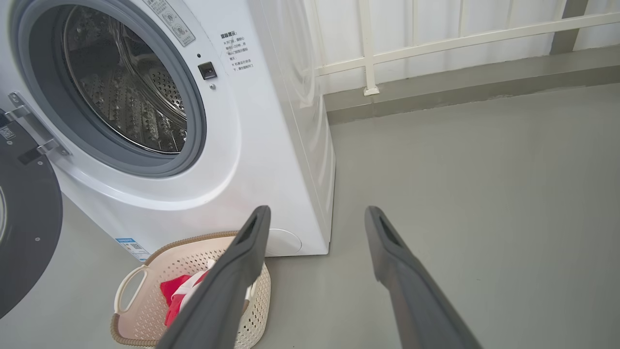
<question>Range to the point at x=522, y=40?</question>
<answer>Maybe 104.4 cm.</answer>
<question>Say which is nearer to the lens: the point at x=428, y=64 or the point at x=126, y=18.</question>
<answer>The closer one is the point at x=126, y=18.</answer>
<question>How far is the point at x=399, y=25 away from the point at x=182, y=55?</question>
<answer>approx 105.2 cm</answer>
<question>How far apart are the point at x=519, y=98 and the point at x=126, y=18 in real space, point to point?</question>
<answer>approx 127.4 cm</answer>
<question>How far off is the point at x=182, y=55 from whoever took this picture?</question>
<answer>Close to 33.8 cm.</answer>
